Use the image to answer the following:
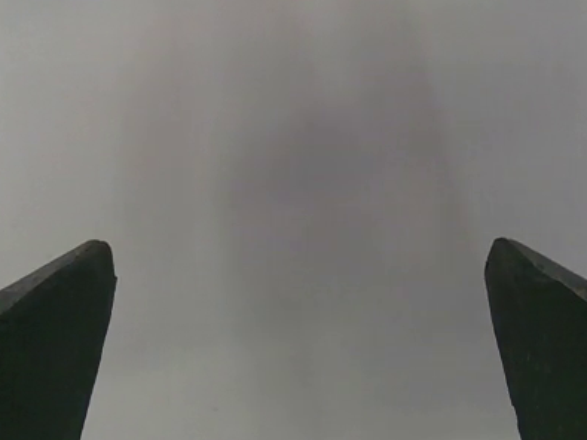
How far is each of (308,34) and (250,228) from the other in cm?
7.1

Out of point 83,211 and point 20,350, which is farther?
point 83,211

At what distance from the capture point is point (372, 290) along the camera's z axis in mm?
194

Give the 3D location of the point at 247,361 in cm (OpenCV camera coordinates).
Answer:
(-1.4, 4.2, 19.5)

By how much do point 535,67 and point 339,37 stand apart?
0.066 metres

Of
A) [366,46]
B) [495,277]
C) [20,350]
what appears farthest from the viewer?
[366,46]

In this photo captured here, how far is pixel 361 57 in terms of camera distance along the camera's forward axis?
21.5 cm

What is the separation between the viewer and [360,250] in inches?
7.80

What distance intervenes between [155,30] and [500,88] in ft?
0.406

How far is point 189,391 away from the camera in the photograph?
195 millimetres

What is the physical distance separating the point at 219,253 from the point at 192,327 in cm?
2.4

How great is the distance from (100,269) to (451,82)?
12.8 centimetres

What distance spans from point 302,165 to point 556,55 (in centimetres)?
9.1

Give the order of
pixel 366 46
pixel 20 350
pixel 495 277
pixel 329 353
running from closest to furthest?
pixel 20 350 → pixel 495 277 → pixel 329 353 → pixel 366 46

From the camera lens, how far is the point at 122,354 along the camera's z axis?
20.2cm

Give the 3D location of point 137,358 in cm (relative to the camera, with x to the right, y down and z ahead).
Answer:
(-4.8, 4.3, 20.1)

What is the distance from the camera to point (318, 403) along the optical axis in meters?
0.189

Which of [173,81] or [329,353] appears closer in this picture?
[329,353]

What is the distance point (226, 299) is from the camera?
201 mm

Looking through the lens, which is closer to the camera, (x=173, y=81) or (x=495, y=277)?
(x=495, y=277)

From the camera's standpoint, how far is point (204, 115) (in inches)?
8.61

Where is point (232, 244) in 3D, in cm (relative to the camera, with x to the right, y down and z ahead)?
(-1.9, 0.8, 20.5)

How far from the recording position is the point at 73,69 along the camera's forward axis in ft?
0.761
